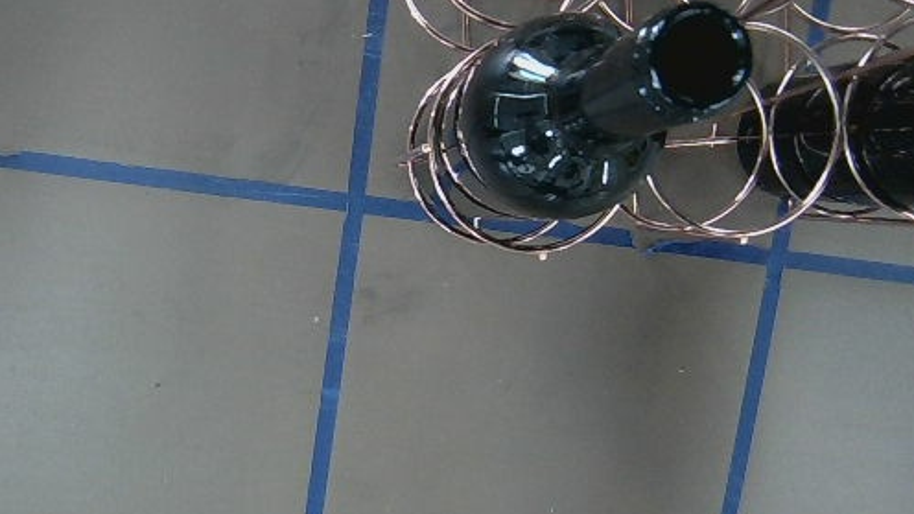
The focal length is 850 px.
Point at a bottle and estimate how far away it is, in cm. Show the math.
Position in the image: (570, 104)
Edge pixels: (599, 19), (614, 205)
Size in the image = √((614 − 599)² + (205 − 19)²) = 187 px
True size ≈ 6.2 cm
Distance = focal length × true size / size in the image = 850 × 6.2 / 187 = 28.2 cm
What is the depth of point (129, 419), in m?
0.457
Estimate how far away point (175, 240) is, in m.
0.447
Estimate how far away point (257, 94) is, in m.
0.440
